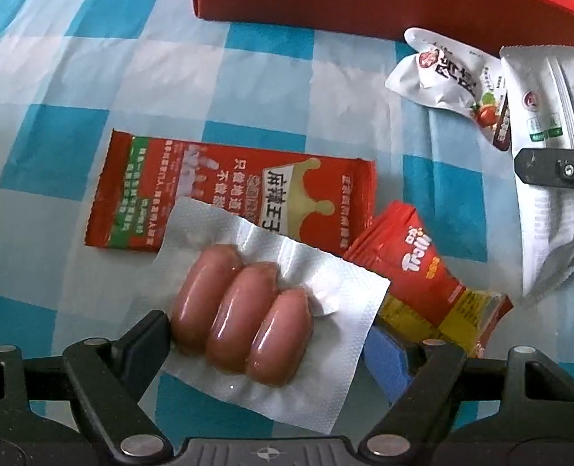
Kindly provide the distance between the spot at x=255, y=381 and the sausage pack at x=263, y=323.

0.022 meters

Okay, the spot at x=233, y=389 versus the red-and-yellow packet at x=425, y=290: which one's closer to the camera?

the spot at x=233, y=389

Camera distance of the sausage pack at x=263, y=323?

0.141 meters

